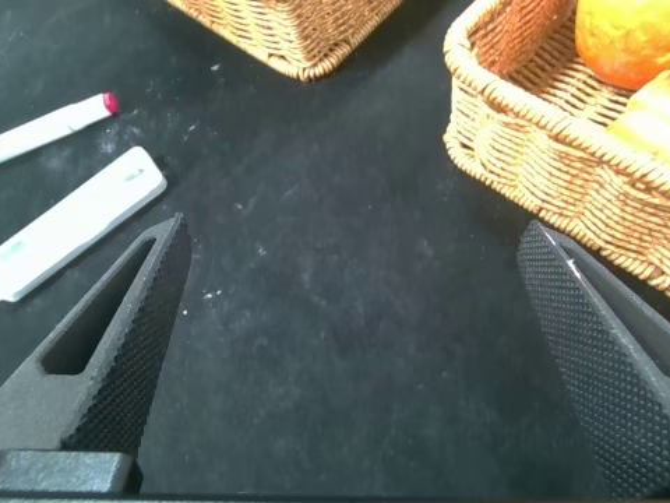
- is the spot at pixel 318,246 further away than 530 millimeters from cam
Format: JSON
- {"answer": false}
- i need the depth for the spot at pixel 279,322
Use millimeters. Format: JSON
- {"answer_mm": 236}
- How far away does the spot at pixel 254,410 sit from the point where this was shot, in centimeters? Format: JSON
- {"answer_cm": 22.0}
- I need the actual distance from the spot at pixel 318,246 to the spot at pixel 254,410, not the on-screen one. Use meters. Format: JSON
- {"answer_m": 0.091}
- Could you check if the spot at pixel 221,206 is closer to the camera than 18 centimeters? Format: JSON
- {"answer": false}
